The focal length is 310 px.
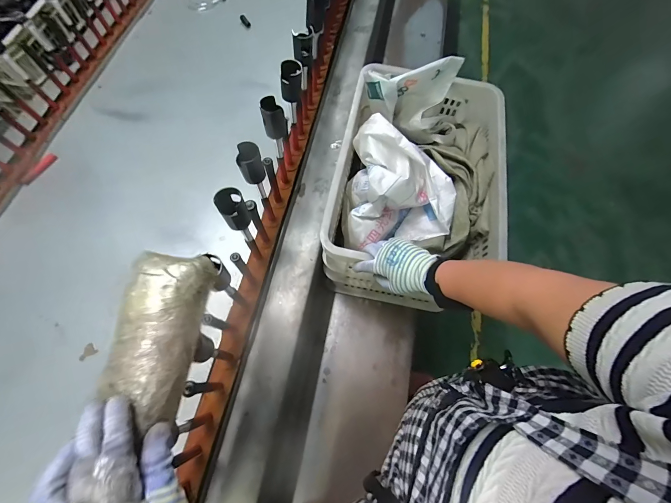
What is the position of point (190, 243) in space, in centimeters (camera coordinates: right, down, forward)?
(-34.4, -2.0, 72.5)

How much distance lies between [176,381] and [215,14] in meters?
1.350

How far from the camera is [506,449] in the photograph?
0.222 meters

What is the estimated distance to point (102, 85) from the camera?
89.6 cm

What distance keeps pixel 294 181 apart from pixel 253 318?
0.358m

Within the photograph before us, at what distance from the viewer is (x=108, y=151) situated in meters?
0.833

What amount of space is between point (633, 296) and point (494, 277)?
0.437 ft

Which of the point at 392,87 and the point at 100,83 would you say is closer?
the point at 392,87

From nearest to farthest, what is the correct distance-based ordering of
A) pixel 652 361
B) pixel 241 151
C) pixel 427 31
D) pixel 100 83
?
pixel 652 361 < pixel 241 151 < pixel 100 83 < pixel 427 31

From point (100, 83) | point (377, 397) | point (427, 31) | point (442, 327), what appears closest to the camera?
point (377, 397)

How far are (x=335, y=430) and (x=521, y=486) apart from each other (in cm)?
63.1

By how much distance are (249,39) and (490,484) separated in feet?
4.170

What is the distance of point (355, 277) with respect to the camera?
0.764 m

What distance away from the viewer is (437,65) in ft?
2.335

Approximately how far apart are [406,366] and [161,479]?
658 millimetres

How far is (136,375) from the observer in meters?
0.287

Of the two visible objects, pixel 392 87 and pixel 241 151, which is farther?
pixel 392 87

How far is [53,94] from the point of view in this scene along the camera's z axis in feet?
2.838

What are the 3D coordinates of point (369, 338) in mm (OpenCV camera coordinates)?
(92, 236, 830)

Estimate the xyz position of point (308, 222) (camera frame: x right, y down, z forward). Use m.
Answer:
(-0.066, -0.073, 0.758)

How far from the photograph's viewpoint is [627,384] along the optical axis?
20.0 centimetres

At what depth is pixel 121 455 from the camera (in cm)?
24.5

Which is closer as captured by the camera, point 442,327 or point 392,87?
point 392,87
